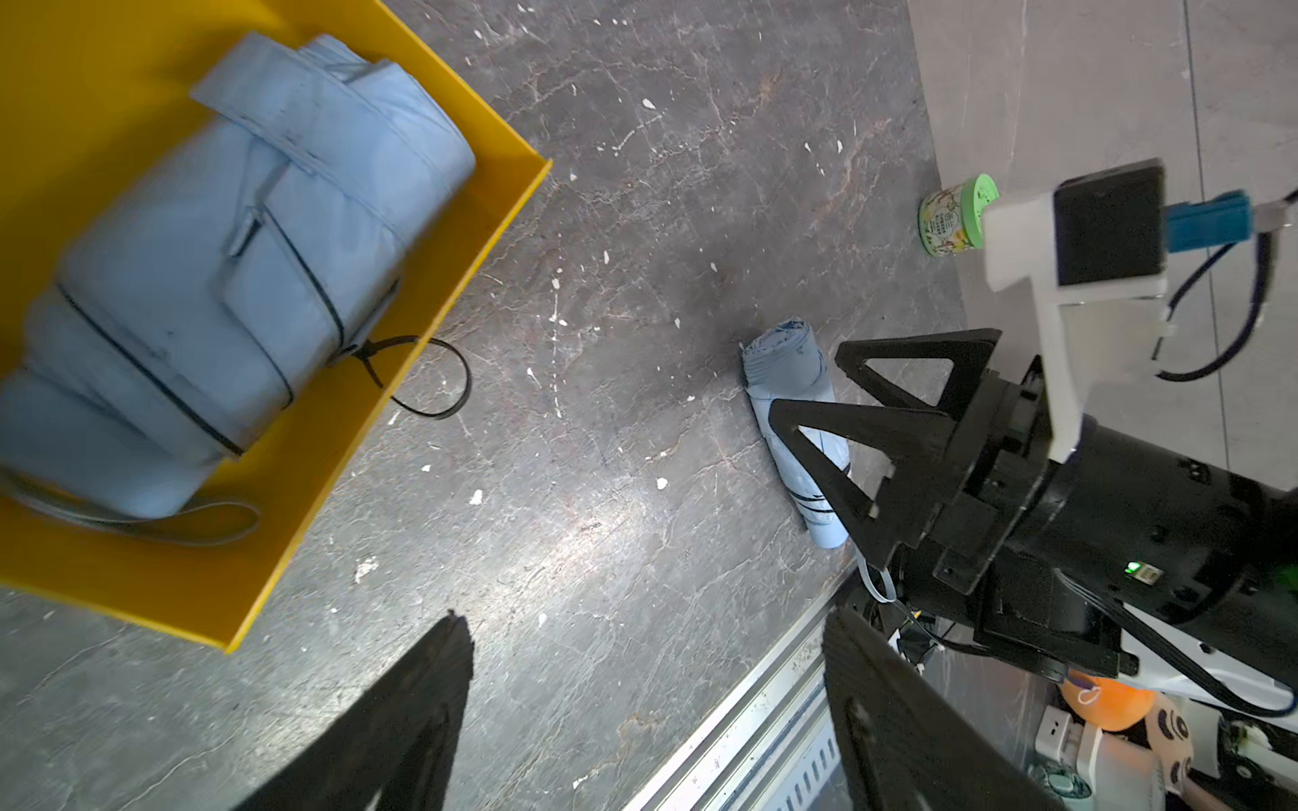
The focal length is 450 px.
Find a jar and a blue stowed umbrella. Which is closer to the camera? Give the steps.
Jar: pixel (955, 217), depth ~ 45.5 cm
Blue stowed umbrella: pixel (231, 266), depth ~ 14.1 cm
Comparison: 14.1 < 45.5
Closer: blue stowed umbrella
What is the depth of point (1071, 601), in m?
0.30
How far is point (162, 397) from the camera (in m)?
0.14
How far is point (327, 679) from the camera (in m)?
0.19
